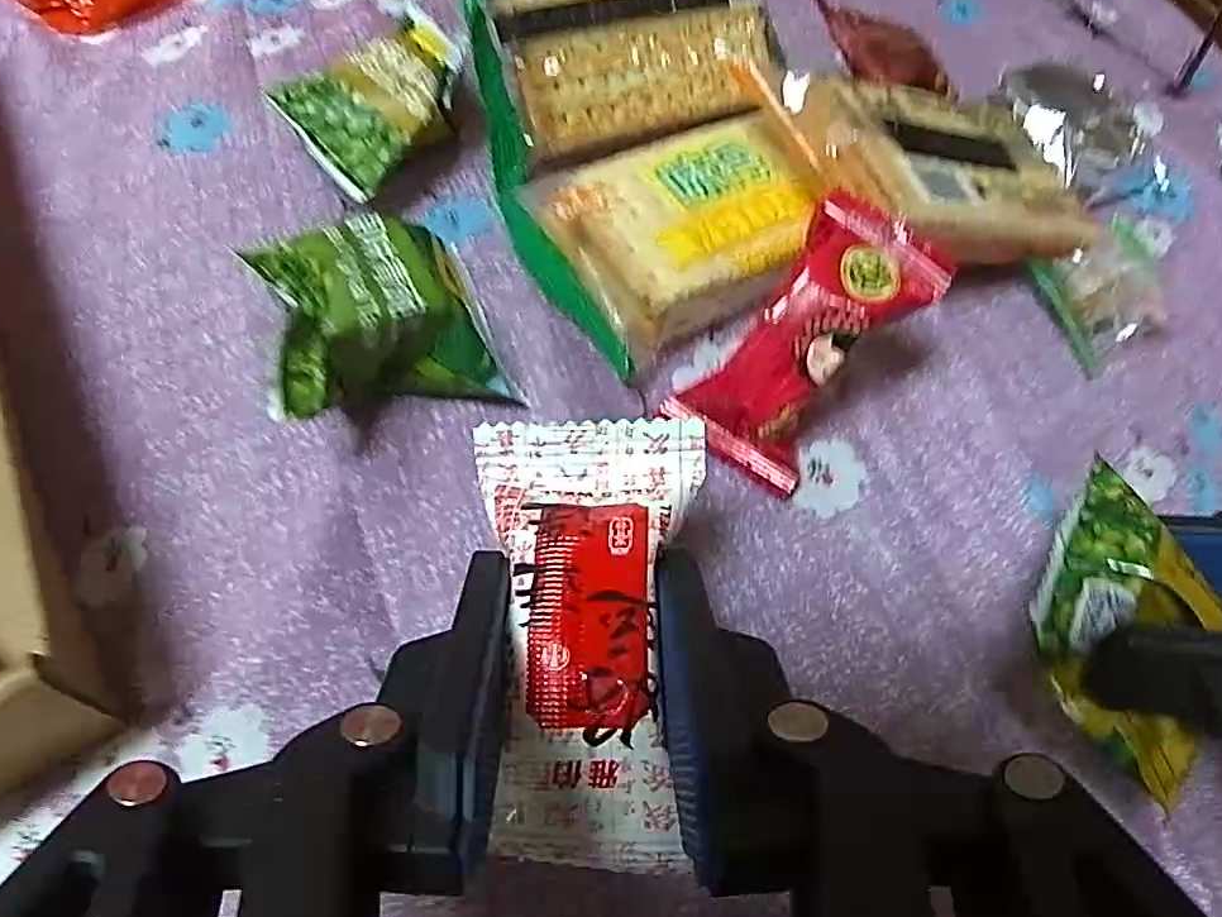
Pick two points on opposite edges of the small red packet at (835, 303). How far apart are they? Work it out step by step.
Real size ~ 6.6 cm
Endpoints: (721, 455), (898, 221)
Apparent size = sqrt((898 - 721)**2 + (455 - 221)**2) = 293 px
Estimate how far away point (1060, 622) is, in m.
0.114
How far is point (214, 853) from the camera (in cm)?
6.2
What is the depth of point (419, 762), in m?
0.076
